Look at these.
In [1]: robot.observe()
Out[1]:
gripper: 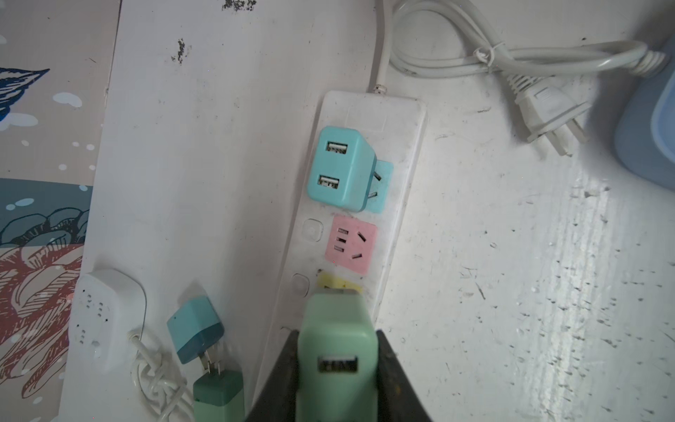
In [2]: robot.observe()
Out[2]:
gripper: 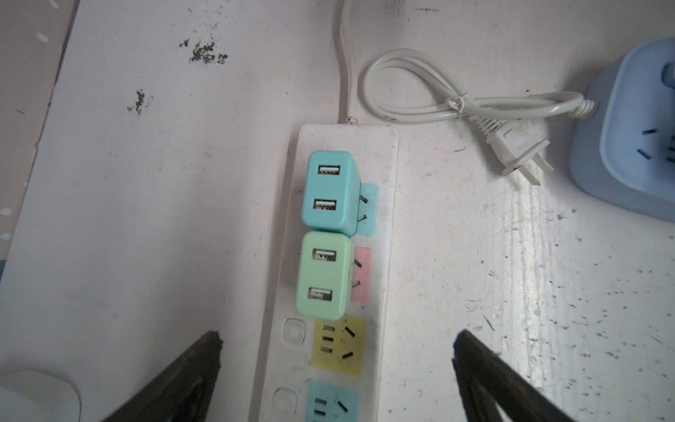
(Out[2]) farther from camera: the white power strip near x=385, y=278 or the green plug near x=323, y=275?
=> The white power strip.
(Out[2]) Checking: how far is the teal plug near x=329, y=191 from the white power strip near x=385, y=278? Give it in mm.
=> About 72 mm.
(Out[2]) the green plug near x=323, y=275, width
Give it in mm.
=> About 28 mm.
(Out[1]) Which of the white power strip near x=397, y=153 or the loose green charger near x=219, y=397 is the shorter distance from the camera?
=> The white power strip.
